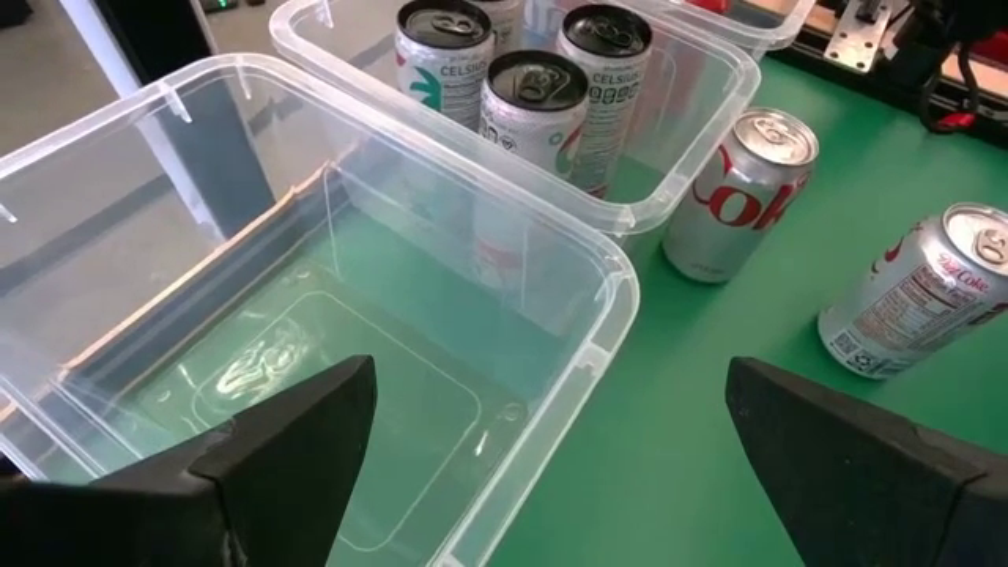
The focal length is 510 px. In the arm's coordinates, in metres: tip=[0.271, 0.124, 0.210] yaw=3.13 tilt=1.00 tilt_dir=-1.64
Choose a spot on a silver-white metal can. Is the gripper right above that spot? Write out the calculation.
Silver-white metal can: at (537, 84)
Spot straight below the gripper: (521, 475)
Offset right in the picture ≈ 0.009 m
Offset up in the picture ≈ 0.195 m
Picture right, in the arm's axes = (cos(yaw), sin(yaw)) = (cos(3.13), sin(3.13)) = (-1.000, 0.012)
Picture up, in the arm's axes = (-sin(yaw), cos(yaw)) = (-0.012, -1.000)
Move = offset right · picture right + offset up · picture up = 0.009 · (-1.000, 0.012) + 0.195 · (-0.012, -1.000) = (-0.011, -0.195) m
New position = tip + move = (0.271, 0.124) + (-0.011, -0.195) = (0.260, -0.071) m
Length of the move = √((-0.011)² + (-0.195)²) = 0.195 m
Lined up (within 0.02 m)? 0.195 ≥ 0.02, so no
